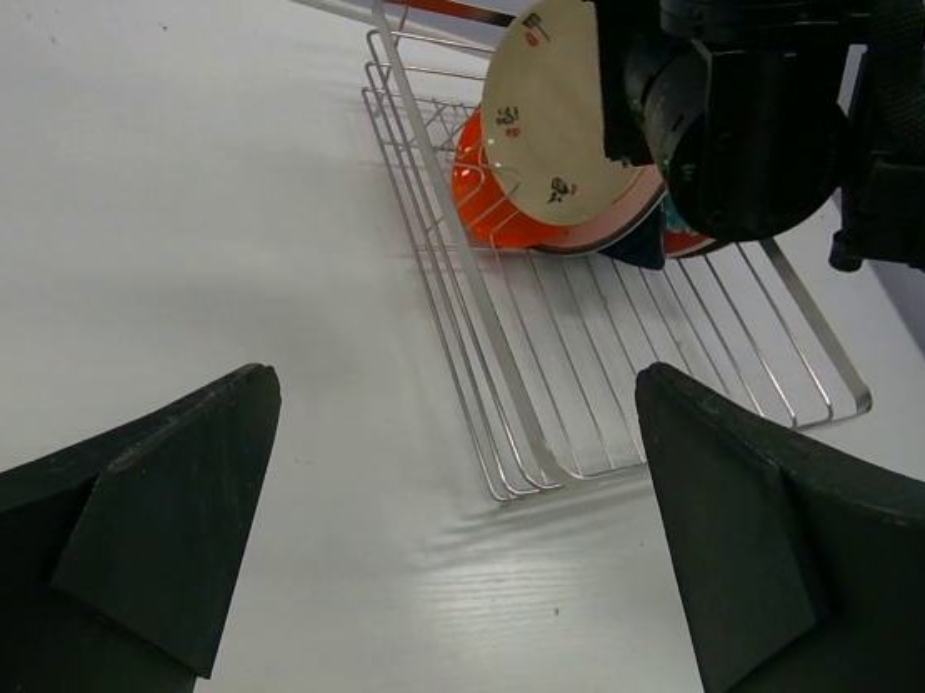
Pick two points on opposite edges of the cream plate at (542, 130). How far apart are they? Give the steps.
True span ≈ 15.2 cm
Edge pixels: (521, 15), (579, 222)
Span in the image = √((579 − 521)² + (222 − 15)²) = 215 px
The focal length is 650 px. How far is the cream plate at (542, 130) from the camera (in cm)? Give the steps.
Distance from the camera = focal length × true span ÷ span in the image = 650 × 15.2 ÷ 215 = 46.0 cm
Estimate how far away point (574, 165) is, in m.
0.480
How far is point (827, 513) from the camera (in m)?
0.069
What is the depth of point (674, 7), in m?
0.194
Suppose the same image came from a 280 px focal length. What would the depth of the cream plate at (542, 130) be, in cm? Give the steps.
Distance from the camera = focal length × true span ÷ span in the image = 280 × 15.2 ÷ 215 = 19.8 cm
